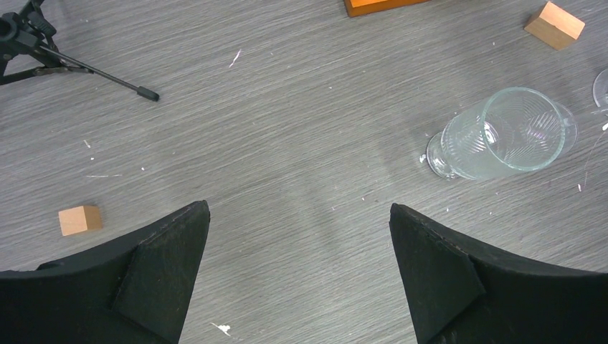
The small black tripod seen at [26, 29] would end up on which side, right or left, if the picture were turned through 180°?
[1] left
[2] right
2
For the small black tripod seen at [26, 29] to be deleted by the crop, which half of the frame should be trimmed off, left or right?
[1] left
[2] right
1
